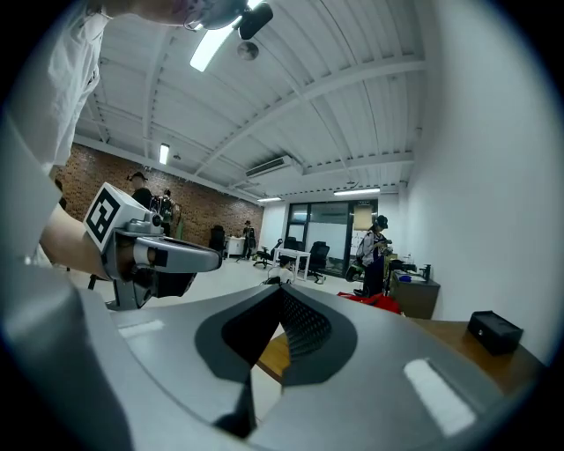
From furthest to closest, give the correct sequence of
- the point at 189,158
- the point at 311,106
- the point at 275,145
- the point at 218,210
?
the point at 218,210 > the point at 189,158 > the point at 275,145 > the point at 311,106

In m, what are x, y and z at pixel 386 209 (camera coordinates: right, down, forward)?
(3.040, -0.335, 3.354)

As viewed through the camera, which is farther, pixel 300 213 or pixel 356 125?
pixel 300 213

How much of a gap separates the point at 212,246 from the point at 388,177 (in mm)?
5658

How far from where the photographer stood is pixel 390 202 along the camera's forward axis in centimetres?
328.6

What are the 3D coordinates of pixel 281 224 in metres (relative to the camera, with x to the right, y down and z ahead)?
(-0.071, 0.141, 5.222)

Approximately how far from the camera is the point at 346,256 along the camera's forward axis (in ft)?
13.171

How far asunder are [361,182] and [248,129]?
3.298m

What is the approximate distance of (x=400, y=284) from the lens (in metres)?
1.085

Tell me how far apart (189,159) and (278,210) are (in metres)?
3.671

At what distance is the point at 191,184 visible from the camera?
397.9 centimetres

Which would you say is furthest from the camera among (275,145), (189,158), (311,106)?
(189,158)

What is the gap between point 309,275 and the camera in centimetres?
370.0

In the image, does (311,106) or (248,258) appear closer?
(311,106)

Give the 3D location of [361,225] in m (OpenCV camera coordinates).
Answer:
(2.511, 0.173, 3.909)

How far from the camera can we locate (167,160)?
125.31 inches

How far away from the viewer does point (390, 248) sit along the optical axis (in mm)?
1664

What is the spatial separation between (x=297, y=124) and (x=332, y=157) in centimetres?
113.8

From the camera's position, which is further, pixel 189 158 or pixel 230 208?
pixel 230 208

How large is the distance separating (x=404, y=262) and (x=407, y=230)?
92.0 cm

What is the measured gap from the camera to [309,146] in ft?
8.213

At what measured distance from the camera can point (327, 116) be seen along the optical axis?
171.0cm

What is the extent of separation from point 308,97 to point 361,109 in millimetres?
837
